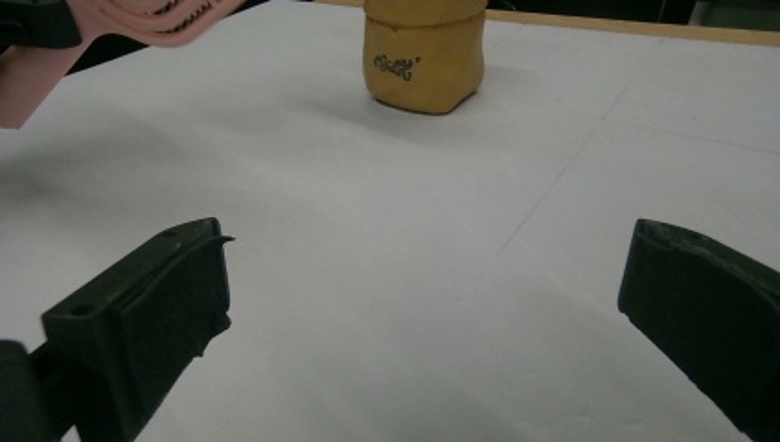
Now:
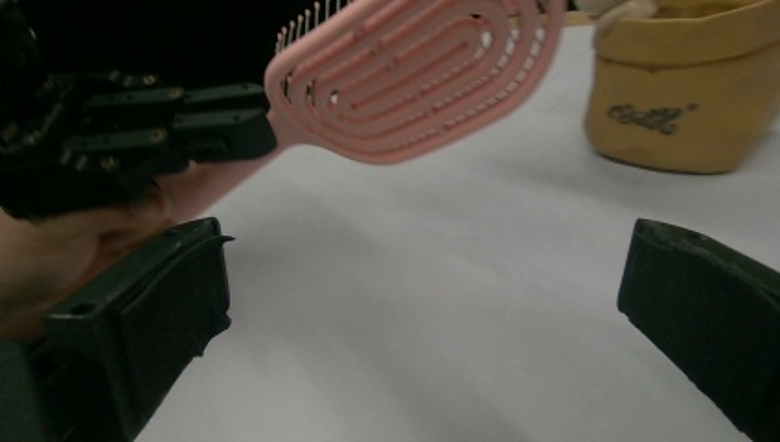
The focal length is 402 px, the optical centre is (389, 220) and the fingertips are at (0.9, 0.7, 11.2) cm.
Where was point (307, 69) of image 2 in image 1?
out of view
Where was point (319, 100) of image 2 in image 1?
out of view
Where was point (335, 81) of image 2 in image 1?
out of view
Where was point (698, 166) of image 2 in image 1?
[428, 107]
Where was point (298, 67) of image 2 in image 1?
out of view
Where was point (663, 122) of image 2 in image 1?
[403, 70]
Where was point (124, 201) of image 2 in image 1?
out of view
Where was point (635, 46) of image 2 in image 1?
[383, 9]
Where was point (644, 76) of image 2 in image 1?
[390, 33]
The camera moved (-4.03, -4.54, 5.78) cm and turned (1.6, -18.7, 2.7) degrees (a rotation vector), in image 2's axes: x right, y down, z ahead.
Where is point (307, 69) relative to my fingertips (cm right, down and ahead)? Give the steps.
Match in image 1: out of view, so can't triangulate
Estimated depth ≈ 14.9 cm
Right of the camera = (x - centre x) × depth / focal length = (307 - 389) × 14.9 / 402 = -3.0 cm
Down from the camera = (y - centre y) × depth / focal length = (69 - 220) × 14.9 / 402 = -5.6 cm
Offset = (right, down, depth) - fingertips = (-3.0, -5.6, 14.9) - (0.9, 0.7, 11.2) = (-3.9, -6.3, 3.7) cm
Would closing now pinch that exact spot? no
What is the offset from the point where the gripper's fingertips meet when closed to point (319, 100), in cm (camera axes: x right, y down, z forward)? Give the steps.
Match in image 1: out of view, so can't triangulate
Estimated depth ≈ 15.8 cm
Right of the camera = (x - centre x) × depth / focal length = (319 - 389) × 15.8 / 402 = -2.8 cm
Down from the camera = (y - centre y) × depth / focal length = (100 - 220) × 15.8 / 402 = -4.7 cm
Offset = (right, down, depth) - fingertips = (-2.8, -4.7, 15.8) - (0.9, 0.7, 11.2) = (-3.7, -5.4, 4.6) cm
Would closing now pinch that exact spot? no
